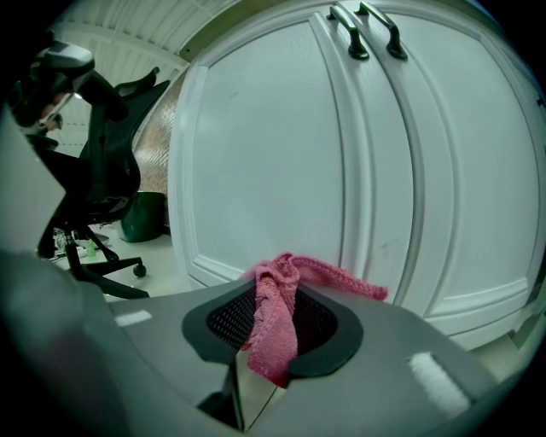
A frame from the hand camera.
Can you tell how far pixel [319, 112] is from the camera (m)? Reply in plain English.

Pixel [319, 112] appears at a camera distance of 0.081 m.

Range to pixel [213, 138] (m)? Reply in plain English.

The picture puts pixel [213, 138] at a depth of 0.138 m.

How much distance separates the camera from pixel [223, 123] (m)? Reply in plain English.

The distance between the camera and pixel [223, 123] comes out to 0.128 m.

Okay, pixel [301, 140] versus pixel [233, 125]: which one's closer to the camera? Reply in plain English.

In the comparison between pixel [301, 140] and pixel [233, 125], the closer to the camera is pixel [301, 140].

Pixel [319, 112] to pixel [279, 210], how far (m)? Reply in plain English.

Measured point to point, pixel [319, 112] and pixel [279, 210] are 0.086 m apart.

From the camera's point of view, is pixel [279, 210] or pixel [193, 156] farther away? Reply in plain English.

Of pixel [193, 156] and pixel [279, 210], the one with the larger depth is pixel [193, 156].

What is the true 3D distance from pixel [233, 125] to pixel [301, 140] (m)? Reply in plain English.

Taking depth into account, pixel [233, 125] and pixel [301, 140] are 0.083 m apart.

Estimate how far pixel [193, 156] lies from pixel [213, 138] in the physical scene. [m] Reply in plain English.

A string stretched from pixel [213, 138] to pixel [193, 156] would measure 0.050 m.

